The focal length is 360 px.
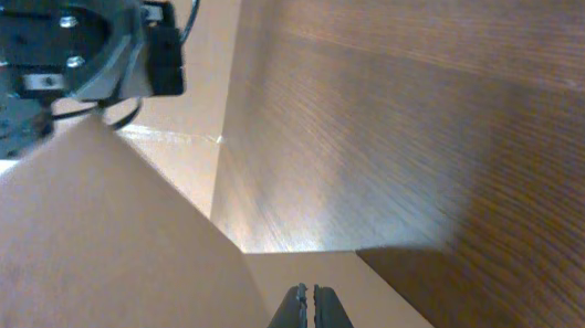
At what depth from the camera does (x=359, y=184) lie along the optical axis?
0.984ft

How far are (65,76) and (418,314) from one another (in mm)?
261

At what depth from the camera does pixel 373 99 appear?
290 mm

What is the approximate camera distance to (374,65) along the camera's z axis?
11.48 inches

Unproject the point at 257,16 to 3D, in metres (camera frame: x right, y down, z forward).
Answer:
(-0.064, -0.271, 0.664)

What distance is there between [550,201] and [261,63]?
0.529 m

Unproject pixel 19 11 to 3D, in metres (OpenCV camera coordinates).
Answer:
(-0.151, -0.085, 0.208)

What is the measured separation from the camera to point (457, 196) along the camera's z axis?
0.202m

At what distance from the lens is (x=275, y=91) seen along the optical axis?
1.730ft

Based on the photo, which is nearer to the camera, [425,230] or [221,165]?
[425,230]

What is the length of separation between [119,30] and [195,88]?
2.346 ft

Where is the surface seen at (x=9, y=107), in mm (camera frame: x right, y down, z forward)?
(-211, -42, 279)

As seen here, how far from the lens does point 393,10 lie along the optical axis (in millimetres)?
272

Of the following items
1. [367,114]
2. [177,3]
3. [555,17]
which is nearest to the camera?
[555,17]

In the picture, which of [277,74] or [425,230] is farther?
[277,74]

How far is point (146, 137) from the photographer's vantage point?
2.937ft

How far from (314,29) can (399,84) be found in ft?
0.610

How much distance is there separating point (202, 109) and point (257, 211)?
16.40 inches

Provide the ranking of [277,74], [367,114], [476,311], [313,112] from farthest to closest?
[277,74] → [313,112] → [367,114] → [476,311]

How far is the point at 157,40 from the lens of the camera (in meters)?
0.259

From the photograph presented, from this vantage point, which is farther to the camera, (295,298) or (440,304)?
(440,304)

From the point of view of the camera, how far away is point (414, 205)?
9.28 inches

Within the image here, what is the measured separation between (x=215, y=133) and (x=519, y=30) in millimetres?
819
